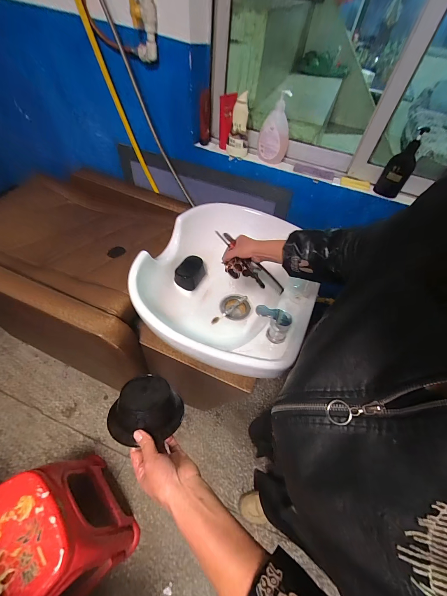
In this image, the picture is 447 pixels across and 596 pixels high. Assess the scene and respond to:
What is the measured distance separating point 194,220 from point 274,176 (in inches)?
12.69

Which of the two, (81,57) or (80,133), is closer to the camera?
(81,57)

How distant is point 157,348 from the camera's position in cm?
82.6

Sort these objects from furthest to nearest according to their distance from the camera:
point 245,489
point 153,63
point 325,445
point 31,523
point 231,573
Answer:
point 245,489 → point 153,63 → point 31,523 → point 231,573 → point 325,445

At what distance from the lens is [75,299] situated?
777mm

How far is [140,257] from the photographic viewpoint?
0.760m

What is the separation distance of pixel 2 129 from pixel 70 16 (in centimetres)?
85.1

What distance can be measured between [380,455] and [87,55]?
130.7 cm

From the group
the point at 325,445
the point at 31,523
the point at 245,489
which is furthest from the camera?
the point at 245,489

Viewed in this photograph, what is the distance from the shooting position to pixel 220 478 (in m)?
1.081

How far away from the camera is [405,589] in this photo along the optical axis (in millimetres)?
148

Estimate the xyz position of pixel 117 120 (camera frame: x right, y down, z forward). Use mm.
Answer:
(-438, -737, 1075)

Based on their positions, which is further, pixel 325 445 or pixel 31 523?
pixel 31 523

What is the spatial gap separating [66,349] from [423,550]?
46.68 inches

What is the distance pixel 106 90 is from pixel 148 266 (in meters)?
0.733

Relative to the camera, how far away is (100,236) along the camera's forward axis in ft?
3.284

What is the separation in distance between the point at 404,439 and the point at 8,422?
1522 millimetres

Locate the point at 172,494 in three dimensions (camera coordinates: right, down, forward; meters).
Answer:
(-0.061, 0.238, 0.313)

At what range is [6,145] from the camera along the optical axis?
144.2 cm

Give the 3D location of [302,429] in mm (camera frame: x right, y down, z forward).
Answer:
(78, 128, 254)

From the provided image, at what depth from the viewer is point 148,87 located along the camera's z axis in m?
0.915

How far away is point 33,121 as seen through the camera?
123.7 centimetres
